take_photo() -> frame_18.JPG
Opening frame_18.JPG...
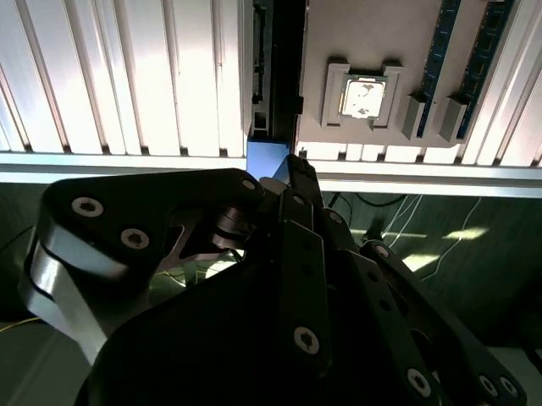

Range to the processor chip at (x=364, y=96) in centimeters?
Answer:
About 28.8 centimetres from the camera.
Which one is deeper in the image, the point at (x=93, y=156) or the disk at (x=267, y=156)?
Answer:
The point at (x=93, y=156) is the farther one.
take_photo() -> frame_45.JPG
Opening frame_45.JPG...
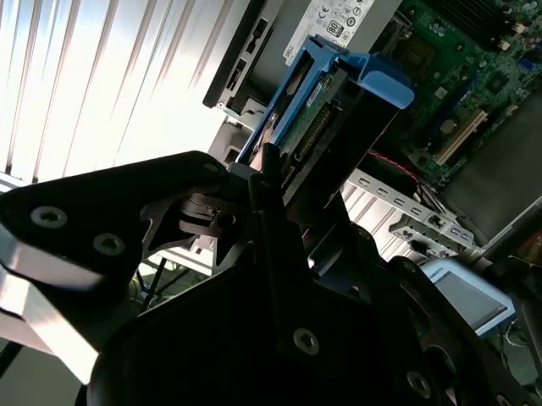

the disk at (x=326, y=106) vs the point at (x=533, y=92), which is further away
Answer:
The point at (x=533, y=92), by depth.
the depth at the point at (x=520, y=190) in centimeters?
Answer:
Maybe 38.7 centimetres.
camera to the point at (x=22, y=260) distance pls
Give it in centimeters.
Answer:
I'd say 6.4 centimetres.
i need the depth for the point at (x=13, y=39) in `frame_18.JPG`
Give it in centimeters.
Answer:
28.3 centimetres from the camera.
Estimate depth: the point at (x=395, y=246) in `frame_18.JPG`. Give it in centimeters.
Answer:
Looks like 149.3 centimetres.
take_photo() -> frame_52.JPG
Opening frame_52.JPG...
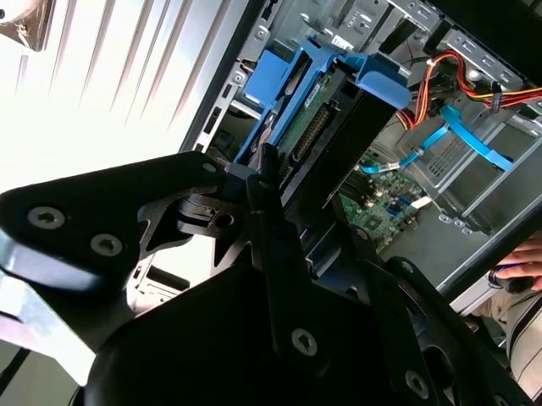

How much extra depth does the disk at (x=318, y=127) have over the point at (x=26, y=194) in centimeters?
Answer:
Around 6.3 centimetres, I think.
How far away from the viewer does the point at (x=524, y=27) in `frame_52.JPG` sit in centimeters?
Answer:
Close to 25.2 centimetres.
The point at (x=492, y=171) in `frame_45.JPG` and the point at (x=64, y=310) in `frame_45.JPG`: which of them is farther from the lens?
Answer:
The point at (x=492, y=171) in `frame_45.JPG` is further.
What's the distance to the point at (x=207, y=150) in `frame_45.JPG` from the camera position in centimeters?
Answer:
The point at (x=207, y=150) in `frame_45.JPG` sits about 49.0 centimetres away.
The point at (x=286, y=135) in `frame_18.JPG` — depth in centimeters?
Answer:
Its depth is about 16.5 centimetres.
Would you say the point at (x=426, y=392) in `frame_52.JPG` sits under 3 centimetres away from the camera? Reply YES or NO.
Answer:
NO.
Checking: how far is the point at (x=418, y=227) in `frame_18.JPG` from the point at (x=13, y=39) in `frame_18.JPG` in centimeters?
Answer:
Estimated: 146.1 centimetres.
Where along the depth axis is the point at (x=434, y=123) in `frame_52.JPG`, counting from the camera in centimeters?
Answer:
Approximately 41.4 centimetres.
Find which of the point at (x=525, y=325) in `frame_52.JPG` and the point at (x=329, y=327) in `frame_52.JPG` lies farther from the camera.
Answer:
The point at (x=525, y=325) in `frame_52.JPG` is farther.
